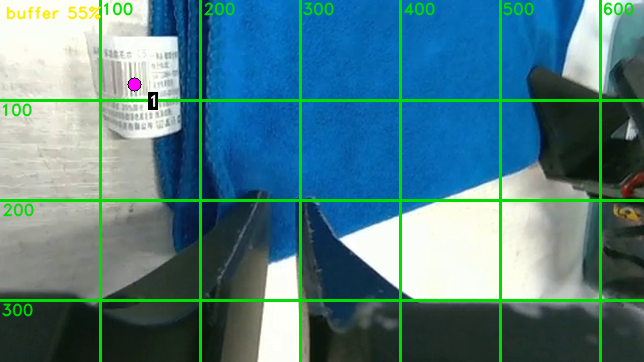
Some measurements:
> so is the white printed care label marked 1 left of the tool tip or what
Yes
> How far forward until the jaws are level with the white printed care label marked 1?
Around 0.012 metres
